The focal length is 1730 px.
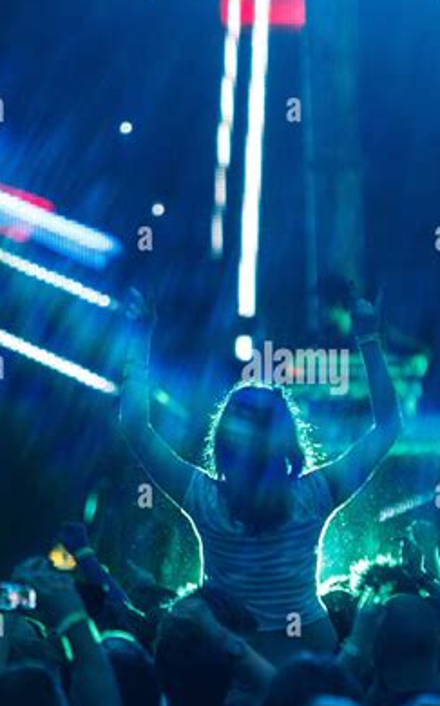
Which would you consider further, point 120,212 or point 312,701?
point 120,212

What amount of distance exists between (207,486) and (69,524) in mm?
362

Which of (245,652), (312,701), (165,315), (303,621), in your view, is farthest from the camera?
(165,315)

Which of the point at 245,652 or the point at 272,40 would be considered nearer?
the point at 245,652

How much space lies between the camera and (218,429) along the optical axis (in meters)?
4.33

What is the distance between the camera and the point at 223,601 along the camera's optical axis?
390 cm

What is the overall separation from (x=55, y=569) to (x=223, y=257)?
4.88 m

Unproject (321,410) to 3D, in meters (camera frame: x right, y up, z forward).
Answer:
(0.42, -0.23, 7.11)

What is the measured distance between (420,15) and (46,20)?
6.40ft

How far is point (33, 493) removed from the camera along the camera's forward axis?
8.84 metres

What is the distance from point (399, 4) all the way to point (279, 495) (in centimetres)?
511

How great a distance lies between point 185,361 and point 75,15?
212cm

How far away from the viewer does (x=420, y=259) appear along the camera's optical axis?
28.9 feet

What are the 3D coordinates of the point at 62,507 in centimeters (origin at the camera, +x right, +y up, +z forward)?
(-79, -78, 875)

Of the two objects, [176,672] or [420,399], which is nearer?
[176,672]

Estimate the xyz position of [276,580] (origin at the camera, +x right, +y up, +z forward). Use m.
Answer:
(0.14, -0.57, 4.30)

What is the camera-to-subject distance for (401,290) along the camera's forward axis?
8.80 m

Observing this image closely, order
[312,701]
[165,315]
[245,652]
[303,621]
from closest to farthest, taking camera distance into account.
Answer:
1. [312,701]
2. [245,652]
3. [303,621]
4. [165,315]

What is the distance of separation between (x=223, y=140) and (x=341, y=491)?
5188 mm

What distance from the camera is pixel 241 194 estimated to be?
906 cm

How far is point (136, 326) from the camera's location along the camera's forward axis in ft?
14.9

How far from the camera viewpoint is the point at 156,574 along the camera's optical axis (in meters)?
7.90

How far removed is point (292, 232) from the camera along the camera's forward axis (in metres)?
8.53
